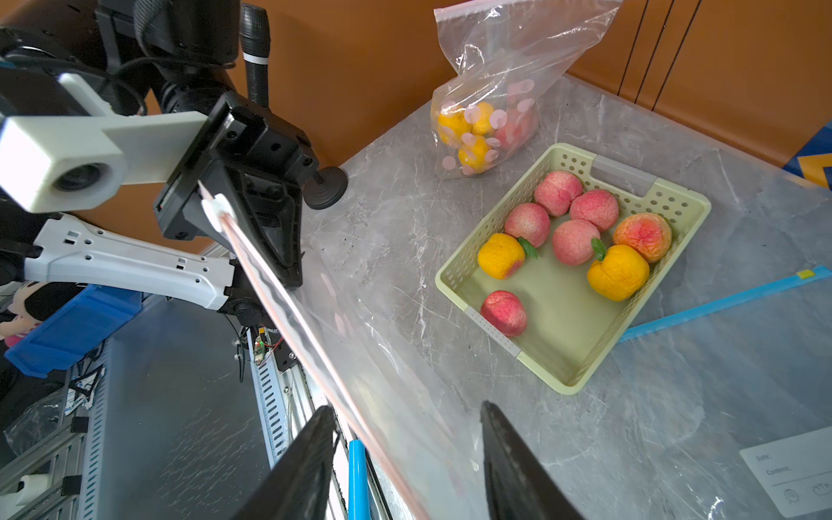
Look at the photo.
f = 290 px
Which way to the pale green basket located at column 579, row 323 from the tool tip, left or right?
right
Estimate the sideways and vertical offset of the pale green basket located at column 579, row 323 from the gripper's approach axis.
23.7 centimeters to the right, then 17.5 centimeters down
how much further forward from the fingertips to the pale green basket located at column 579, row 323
26.3 centimeters
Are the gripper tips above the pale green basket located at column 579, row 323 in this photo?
no
